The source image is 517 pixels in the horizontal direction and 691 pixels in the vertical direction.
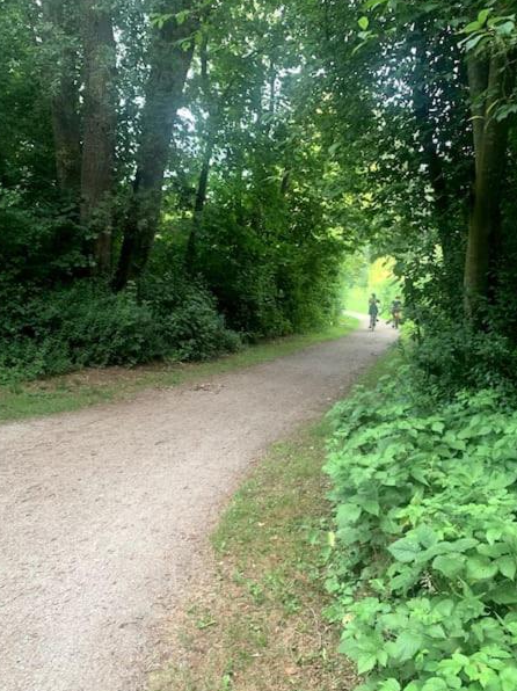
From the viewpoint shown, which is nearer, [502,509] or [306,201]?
[502,509]

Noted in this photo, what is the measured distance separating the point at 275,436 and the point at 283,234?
33.2 ft

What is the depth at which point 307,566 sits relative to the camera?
2971 mm

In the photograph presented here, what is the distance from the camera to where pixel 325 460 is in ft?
15.0

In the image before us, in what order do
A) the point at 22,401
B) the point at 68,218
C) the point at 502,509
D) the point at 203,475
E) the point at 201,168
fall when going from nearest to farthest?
the point at 502,509, the point at 203,475, the point at 22,401, the point at 68,218, the point at 201,168

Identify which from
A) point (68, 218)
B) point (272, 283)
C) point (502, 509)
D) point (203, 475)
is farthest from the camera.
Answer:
point (272, 283)

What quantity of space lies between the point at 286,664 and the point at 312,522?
126cm

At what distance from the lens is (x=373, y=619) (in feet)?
6.96

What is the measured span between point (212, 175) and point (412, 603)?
11.7 meters

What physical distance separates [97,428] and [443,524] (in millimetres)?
4202

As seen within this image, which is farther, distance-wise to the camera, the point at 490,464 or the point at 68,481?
the point at 68,481

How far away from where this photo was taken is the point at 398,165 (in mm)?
6583

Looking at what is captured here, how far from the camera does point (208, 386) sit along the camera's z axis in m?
7.75

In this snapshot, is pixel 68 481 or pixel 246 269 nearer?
pixel 68 481

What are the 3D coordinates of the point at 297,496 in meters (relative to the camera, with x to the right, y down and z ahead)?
(0.31, 1.23, 3.89)

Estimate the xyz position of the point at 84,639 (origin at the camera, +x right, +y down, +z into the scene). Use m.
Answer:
(-0.88, 1.48, 2.38)

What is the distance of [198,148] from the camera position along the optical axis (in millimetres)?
10695

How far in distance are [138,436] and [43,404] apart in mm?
1753

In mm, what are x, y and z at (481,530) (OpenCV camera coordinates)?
(1006, 834, 2177)

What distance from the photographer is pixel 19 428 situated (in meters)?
5.36

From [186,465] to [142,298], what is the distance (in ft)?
19.7

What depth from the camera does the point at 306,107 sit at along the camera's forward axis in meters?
6.69

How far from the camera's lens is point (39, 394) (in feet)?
21.3
